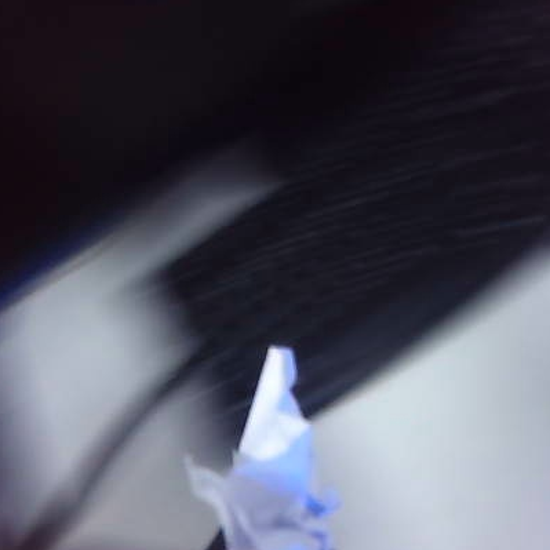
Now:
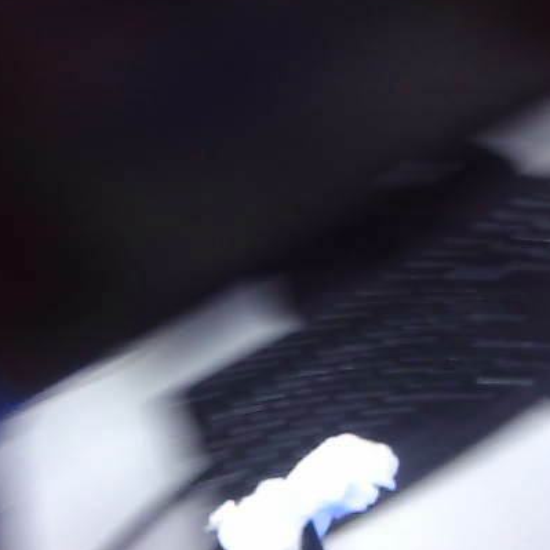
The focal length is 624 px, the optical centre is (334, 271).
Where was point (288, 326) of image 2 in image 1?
[268, 187]
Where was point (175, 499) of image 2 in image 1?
[172, 382]
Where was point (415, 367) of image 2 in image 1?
[413, 217]
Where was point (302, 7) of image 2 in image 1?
out of view
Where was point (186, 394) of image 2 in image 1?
[167, 274]
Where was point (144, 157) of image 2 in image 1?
out of view
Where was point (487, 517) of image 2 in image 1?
[503, 371]
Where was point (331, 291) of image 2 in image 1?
[312, 141]
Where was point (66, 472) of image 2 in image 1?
[59, 364]
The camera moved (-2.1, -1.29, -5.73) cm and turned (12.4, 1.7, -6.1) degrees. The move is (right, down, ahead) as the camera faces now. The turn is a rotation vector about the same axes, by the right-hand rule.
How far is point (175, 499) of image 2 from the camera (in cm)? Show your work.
Match in image 1: (172, 382)
Lens distortion: small
Without the rotation = (172, 382) rotated by (-12.4, -1.7, 6.1) degrees = (122, 510)
Disparity in x = 122 - 175 = -53 px
Pixels from centre = 122 - 334 = -212 px
Depth = (focal length * move right - pixels from centre * move ahead) / disparity = (624 * (-2.1) - (-212) * (-5.73)) / (-53) = (-1310.4 - 1214.76) / (-53) = -2525.16 / (-53) = 47.6 cm
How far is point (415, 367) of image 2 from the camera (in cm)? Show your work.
Match in image 1: (413, 217)
Lens distortion: small
Without the rotation = (413, 217) rotated by (-12.4, -1.7, 6.1) degrees = (393, 360)
Disparity in x = 393 - 415 = -22 px
Pixels from centre = 393 - 334 = 59 px
Depth = (focal length * move right - pixels from centre * move ahead) / disparity = (624 * (-2.1) - 59 * (-5.73)) / (-22) = (-1310.4 - (-338.07)) / (-22) = -972.33 / (-22) = 44.2 cm
